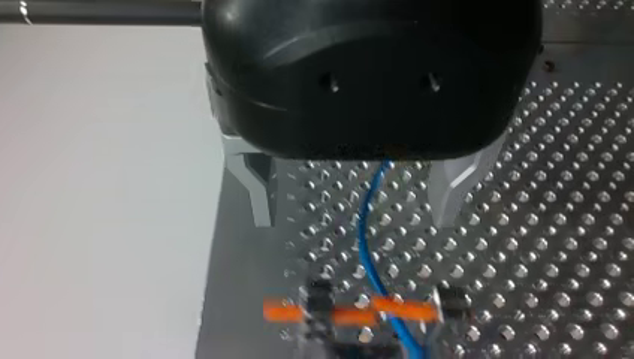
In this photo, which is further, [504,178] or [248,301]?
[504,178]

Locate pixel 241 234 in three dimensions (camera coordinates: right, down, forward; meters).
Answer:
(-0.052, 0.026, 0.295)

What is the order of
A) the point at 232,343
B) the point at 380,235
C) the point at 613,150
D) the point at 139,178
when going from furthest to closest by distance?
the point at 613,150 → the point at 139,178 → the point at 380,235 → the point at 232,343

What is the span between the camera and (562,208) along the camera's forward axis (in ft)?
1.040

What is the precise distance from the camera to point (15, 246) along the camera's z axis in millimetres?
286

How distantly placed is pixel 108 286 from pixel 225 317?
0.074 meters

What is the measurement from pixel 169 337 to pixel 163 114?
0.627ft

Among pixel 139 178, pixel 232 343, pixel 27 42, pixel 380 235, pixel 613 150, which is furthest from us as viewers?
pixel 27 42

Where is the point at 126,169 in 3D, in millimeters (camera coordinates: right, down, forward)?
(-142, -17, 330)

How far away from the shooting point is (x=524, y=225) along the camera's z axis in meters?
0.307

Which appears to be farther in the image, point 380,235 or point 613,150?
point 613,150

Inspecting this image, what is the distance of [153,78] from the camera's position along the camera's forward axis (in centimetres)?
40.0

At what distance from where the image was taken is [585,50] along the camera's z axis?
0.446 metres

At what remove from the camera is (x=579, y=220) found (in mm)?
311

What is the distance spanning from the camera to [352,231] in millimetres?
298

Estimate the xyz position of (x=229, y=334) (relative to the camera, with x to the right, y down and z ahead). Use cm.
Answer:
(-5.1, 7.8, 25.2)

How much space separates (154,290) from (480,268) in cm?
19.8

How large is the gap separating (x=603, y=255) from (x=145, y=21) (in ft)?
1.667

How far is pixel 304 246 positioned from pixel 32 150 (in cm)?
22.0

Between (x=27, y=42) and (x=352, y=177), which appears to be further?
(x=27, y=42)

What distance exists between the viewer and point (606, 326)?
0.859 feet

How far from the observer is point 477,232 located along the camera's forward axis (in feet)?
0.990

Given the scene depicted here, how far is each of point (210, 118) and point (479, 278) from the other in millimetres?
237
